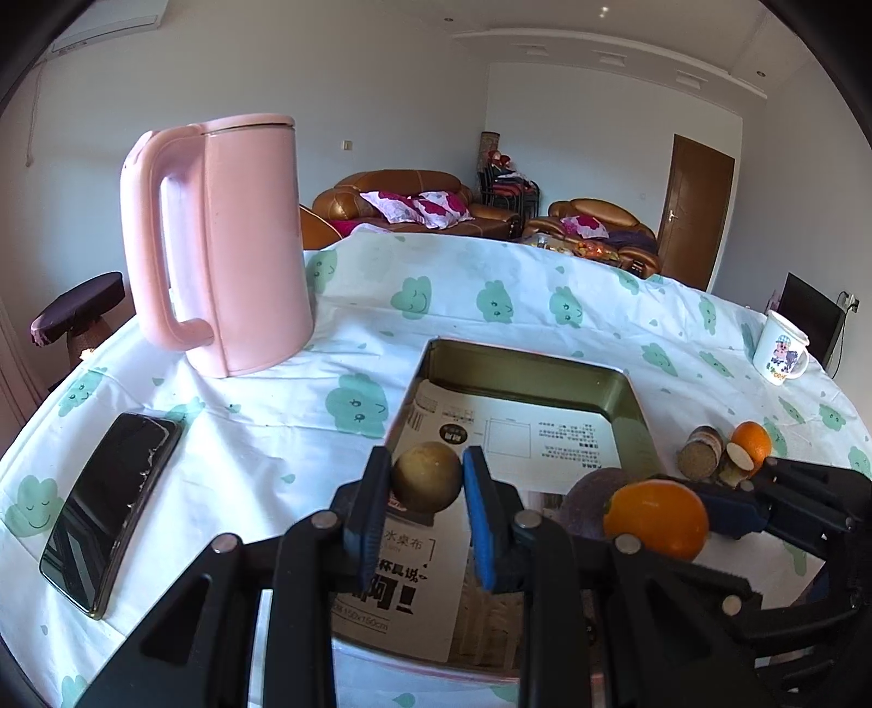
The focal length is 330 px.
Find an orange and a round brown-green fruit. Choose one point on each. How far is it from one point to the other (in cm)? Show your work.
Orange: pixel (661, 512), depth ≈ 7.8 cm
Round brown-green fruit: pixel (428, 475), depth ≈ 10.7 cm
Gap across the image ≈ 7.3 cm
Depth gap = 10.7 - 7.8 = 2.9 cm
Total distance = √(gap across the image² + depth gap²) = √(7.3² + 2.9²) = 7.9 cm
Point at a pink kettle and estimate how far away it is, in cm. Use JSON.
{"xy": [219, 183], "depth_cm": 17.5}
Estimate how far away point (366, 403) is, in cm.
23.5
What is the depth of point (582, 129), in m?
3.090
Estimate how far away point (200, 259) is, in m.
0.196
